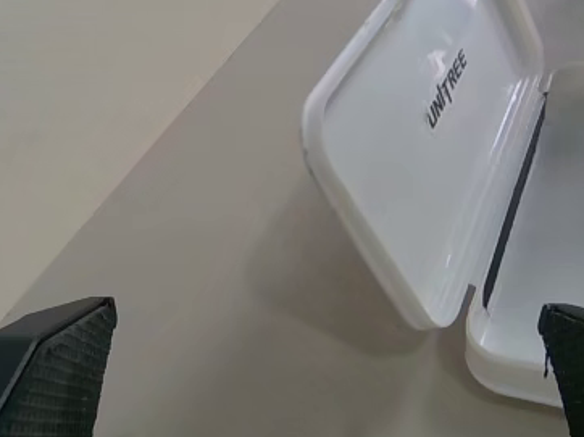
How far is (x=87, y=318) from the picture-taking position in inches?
3.50

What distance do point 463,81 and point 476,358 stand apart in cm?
11.9

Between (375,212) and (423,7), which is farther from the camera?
(423,7)

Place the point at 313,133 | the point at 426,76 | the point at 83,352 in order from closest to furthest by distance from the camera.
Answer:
1. the point at 83,352
2. the point at 313,133
3. the point at 426,76

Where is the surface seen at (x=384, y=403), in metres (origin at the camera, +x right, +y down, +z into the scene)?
(0.032, 0.065, 0.218)

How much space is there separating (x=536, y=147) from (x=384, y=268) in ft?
0.46

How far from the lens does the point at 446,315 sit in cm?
21.4

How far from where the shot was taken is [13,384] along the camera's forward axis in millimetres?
66

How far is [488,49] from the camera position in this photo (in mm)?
293

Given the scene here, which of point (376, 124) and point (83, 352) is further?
point (376, 124)

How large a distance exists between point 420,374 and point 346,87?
103 millimetres

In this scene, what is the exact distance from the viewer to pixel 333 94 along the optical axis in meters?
0.20

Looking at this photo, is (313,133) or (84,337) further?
(313,133)

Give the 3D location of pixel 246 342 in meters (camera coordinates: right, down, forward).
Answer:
(-0.019, 0.051, 0.255)

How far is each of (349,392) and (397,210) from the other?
0.224 feet

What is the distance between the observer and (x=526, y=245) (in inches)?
10.04

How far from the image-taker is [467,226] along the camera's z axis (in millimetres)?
242

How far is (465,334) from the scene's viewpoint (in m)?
0.23

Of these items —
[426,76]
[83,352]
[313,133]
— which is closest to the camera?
[83,352]

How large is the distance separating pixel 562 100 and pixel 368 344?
0.17m

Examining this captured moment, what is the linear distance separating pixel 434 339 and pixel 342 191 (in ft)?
0.26

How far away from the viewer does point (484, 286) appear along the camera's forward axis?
23.4 cm

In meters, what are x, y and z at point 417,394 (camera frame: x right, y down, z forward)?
(0.044, 0.061, 0.218)
